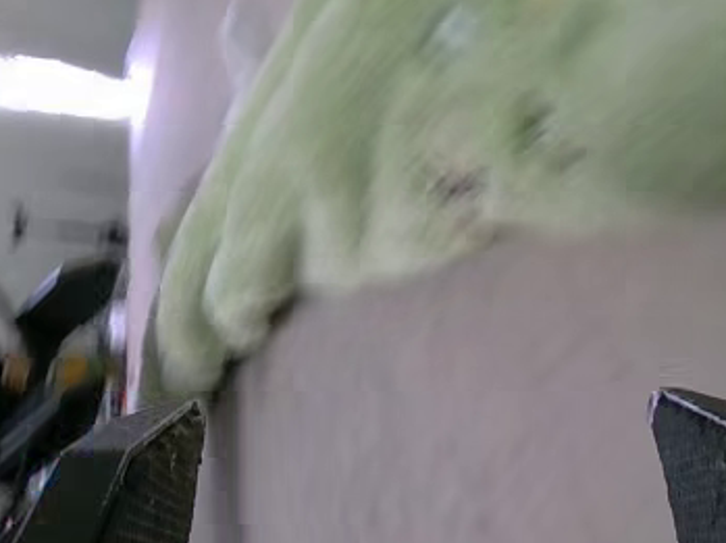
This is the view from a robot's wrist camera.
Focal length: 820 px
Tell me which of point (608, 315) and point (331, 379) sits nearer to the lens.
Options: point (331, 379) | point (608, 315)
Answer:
point (608, 315)
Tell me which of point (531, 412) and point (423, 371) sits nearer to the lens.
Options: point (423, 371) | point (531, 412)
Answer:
point (531, 412)
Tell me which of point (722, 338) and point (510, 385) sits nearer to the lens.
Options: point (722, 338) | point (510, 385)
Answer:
point (722, 338)
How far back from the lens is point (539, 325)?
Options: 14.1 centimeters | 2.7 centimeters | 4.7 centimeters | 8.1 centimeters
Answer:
14.1 centimeters
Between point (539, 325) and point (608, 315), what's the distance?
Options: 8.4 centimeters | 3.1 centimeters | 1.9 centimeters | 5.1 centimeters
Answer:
1.9 centimeters
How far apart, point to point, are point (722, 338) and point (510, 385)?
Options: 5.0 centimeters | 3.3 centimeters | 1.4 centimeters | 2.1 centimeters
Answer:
5.0 centimeters
